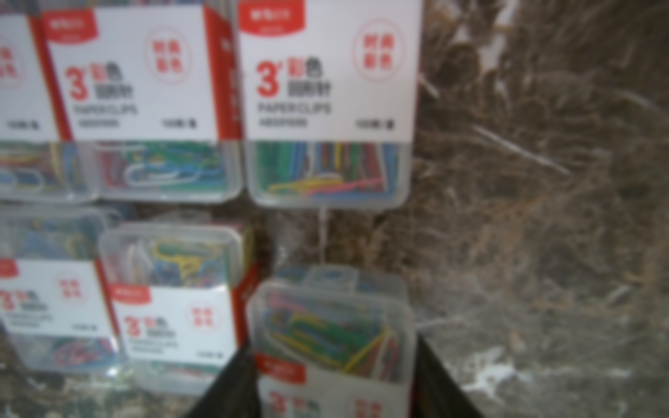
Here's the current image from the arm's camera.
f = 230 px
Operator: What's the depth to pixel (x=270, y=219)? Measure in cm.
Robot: Its depth is about 10.2 centimeters.
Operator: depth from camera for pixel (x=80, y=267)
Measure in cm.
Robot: Estimated at 8.8 centimeters.
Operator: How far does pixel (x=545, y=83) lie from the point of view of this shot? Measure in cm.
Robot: About 8.1 centimeters.
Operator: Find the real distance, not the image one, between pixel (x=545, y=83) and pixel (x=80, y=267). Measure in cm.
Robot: 17.9 centimeters
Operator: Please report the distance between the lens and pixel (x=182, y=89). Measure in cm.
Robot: Estimated at 6.7 centimeters.
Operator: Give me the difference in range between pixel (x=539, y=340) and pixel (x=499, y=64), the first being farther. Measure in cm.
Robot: Close to 2.6 centimeters.
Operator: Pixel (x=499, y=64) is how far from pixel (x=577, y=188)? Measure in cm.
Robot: I'd say 5.3 centimeters.
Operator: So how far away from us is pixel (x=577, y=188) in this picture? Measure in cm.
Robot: 8.8 centimeters, roughly.
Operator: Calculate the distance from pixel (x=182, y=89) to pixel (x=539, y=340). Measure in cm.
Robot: About 16.8 centimeters.
